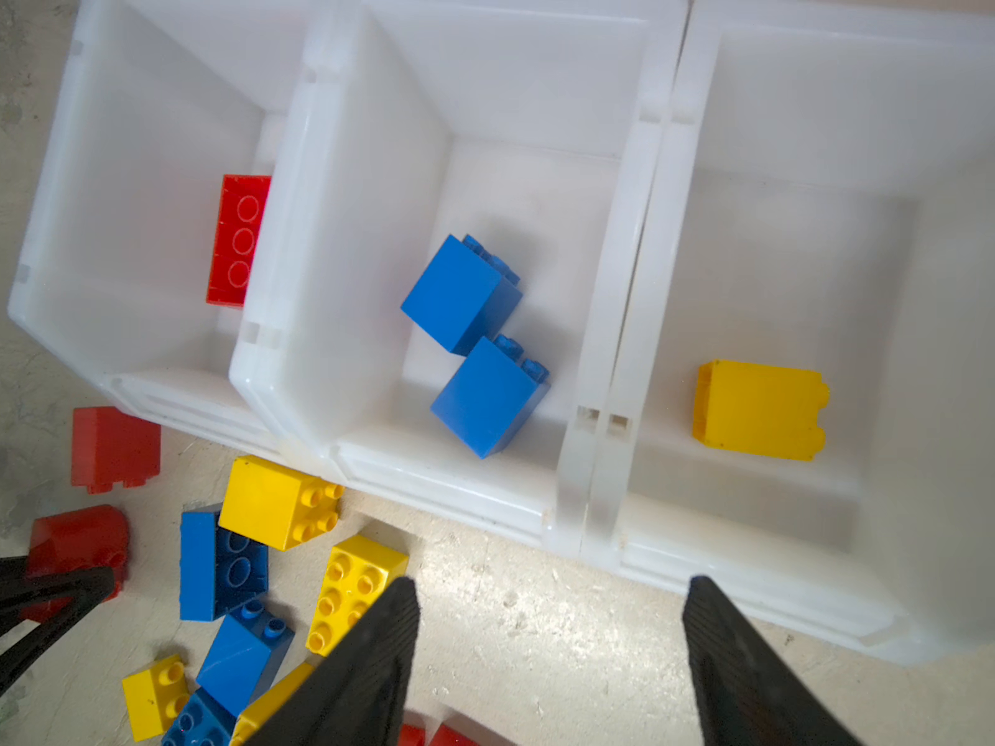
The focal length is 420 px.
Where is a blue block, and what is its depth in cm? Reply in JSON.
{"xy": [465, 296], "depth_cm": 18.0}
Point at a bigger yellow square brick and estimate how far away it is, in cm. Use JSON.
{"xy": [154, 690], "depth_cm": 22.1}
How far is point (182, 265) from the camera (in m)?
0.221
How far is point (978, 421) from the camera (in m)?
0.127
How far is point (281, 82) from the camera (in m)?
0.207
